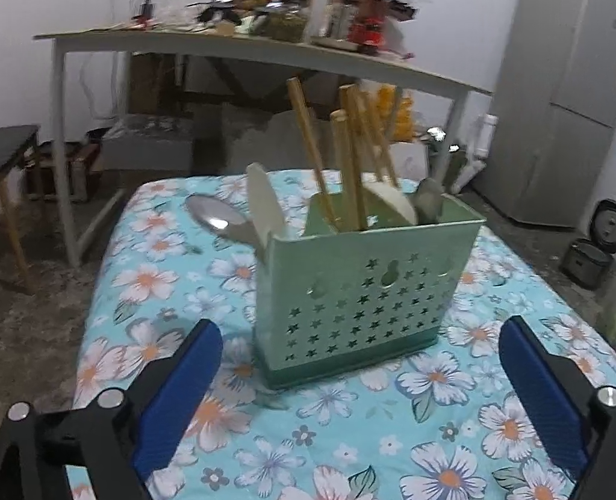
Input: how far away is the green utensil caddy seen at (359, 286) from the camera in this shot
A: 16.3 in
B: 4.4 in
C: 10.5 in
D: 6.8 in
Output: C: 10.5 in
Input: Next: depth of pixel (87, 305) minus depth of the floral counter seen at (335, 491).
A: 20.0 in
B: 28.7 in
C: 41.1 in
D: 14.0 in
Output: B: 28.7 in
Input: Between the metal spoon seen at (218, 215) and the green utensil caddy seen at (359, 286), what's the distance?
A: 2.1 in
B: 4.6 in
Output: B: 4.6 in
Input: In this picture, how far from the camera is pixel (563, 216)?
A: 76.3 in
B: 49.4 in
Output: A: 76.3 in
Input: Quick check: how far is the floral counter seen at (335, 491) from pixel (215, 151)?
A: 47.0 in
B: 98.8 in
Output: A: 47.0 in
Input: Measure the straight-line distance from pixel (87, 305) to pixel (411, 297).
A: 93.8 in
B: 60.4 in
C: 38.9 in
Output: C: 38.9 in
Input: Pixel (411, 297) vs pixel (342, 270): is the first one nearer the camera?
A: No
B: Yes
Output: A: No
Input: Tell me the distance between the camera and the metal spoon seen at (218, 215).
A: 5.9 in
B: 10.5 in
C: 18.7 in
Output: B: 10.5 in
